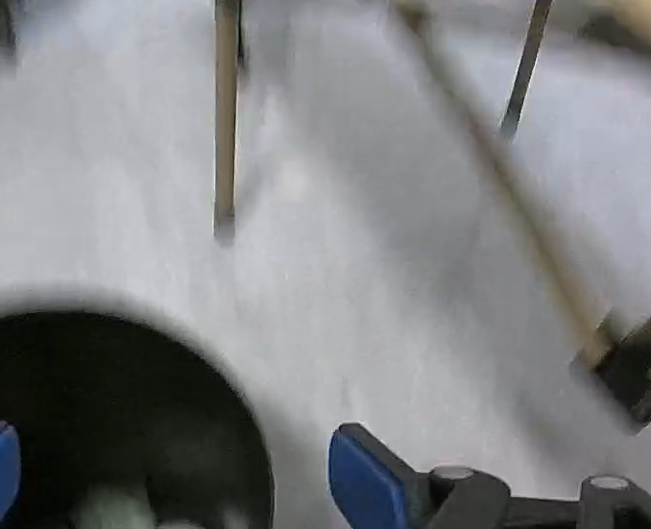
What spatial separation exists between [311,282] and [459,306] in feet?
0.497

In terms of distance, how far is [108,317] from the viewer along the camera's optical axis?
348 millimetres

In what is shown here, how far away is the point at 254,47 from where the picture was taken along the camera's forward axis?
970 millimetres

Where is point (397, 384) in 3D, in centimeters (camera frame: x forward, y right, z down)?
(65.1, 6.7, 10.9)

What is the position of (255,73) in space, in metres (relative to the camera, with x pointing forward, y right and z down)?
(0.932, -0.088, -0.255)

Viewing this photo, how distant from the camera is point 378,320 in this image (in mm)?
694

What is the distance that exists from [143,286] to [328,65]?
43.3 cm

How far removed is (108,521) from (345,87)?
0.632 metres

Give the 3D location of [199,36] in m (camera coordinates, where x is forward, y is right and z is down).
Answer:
(0.982, -0.173, -0.330)

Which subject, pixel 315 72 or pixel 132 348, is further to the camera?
pixel 315 72

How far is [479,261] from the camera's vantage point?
753 millimetres

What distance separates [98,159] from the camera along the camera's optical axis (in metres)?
0.805

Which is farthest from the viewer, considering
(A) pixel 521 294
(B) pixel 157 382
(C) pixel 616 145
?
(C) pixel 616 145

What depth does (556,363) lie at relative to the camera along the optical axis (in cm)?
68.0

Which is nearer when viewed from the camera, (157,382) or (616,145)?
(157,382)

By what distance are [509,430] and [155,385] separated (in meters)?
0.366

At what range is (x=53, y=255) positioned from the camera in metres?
0.708

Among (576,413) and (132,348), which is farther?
(576,413)

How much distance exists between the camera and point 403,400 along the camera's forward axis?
64.0 centimetres

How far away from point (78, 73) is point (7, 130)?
13.9 cm

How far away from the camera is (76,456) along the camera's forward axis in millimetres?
467

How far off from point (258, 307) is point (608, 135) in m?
0.550

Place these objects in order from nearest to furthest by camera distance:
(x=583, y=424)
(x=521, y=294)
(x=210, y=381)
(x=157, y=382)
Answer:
(x=210, y=381), (x=157, y=382), (x=583, y=424), (x=521, y=294)
